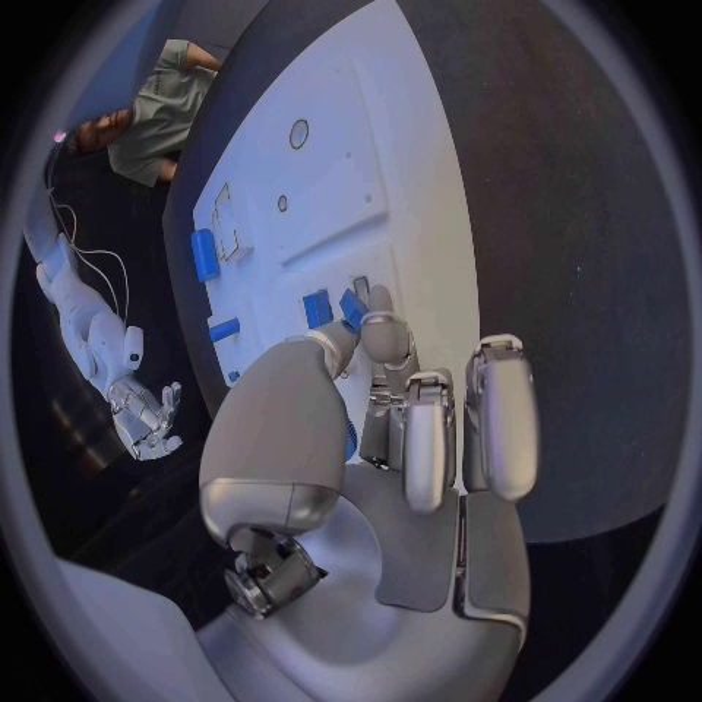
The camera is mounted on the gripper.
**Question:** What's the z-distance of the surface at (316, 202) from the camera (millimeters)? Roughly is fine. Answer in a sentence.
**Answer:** Its depth is about 138 millimeters.

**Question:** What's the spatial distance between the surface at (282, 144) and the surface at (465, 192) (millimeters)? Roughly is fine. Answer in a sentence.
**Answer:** I get 157 millimeters.

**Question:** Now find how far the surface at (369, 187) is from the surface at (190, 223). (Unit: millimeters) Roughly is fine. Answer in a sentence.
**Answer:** My estimate is 387 millimeters.

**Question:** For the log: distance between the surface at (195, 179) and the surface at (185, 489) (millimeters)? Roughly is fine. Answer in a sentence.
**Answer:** It's about 877 millimeters.

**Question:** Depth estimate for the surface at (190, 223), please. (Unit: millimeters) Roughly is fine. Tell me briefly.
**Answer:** 286 millimeters or so.

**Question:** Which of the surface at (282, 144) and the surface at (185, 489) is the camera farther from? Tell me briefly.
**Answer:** The surface at (185, 489), by depth.

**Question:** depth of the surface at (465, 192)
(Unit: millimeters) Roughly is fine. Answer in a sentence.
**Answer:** It's roughly 96 millimeters from the lens.

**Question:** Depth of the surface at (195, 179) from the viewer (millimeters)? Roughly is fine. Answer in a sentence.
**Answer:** The surface at (195, 179) sits about 242 millimeters away.

